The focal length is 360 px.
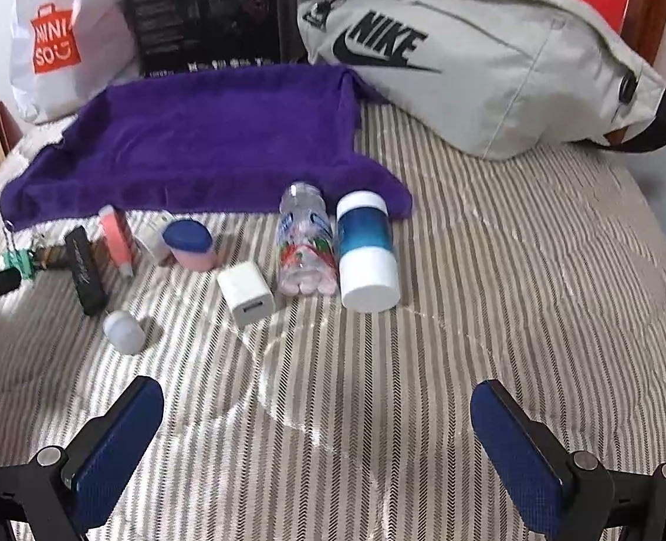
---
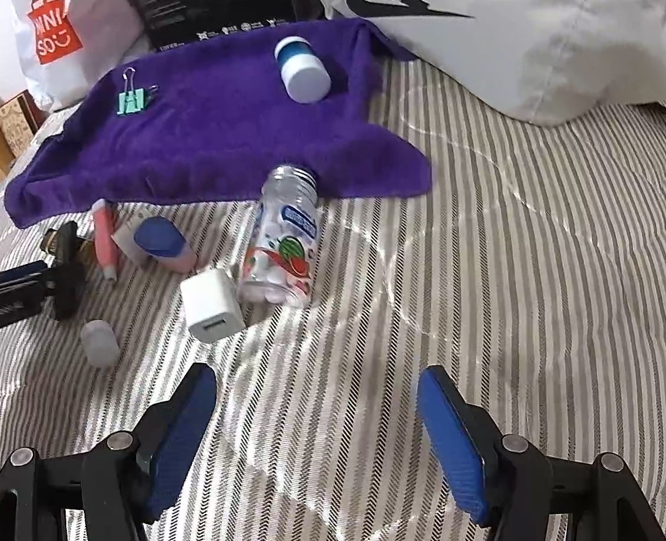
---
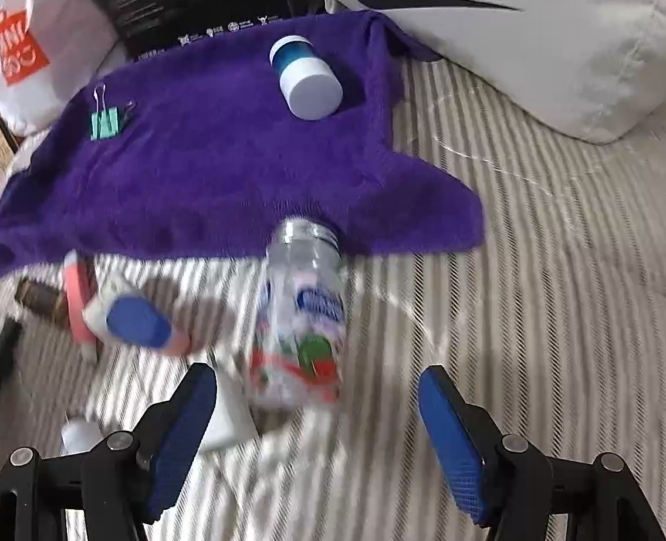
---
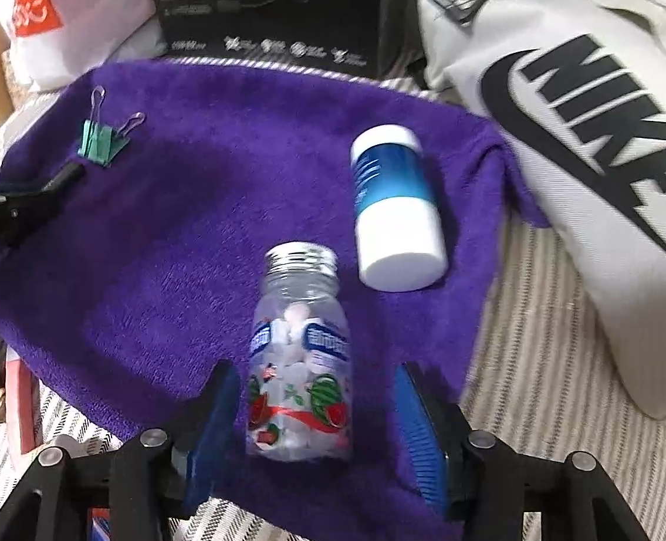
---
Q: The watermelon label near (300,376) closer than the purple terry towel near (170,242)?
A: Yes
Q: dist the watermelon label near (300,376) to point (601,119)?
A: 15.4 centimetres
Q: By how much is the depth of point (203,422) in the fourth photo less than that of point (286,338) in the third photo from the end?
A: 10.4 centimetres
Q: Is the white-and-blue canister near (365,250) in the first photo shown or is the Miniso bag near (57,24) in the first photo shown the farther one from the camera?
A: The Miniso bag
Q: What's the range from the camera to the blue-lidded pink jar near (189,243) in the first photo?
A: 22.1 centimetres
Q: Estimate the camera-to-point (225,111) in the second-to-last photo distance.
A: 25.1 centimetres
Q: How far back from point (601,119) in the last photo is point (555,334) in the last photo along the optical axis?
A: 4.7 centimetres
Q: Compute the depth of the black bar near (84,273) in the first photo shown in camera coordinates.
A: 22.4 centimetres
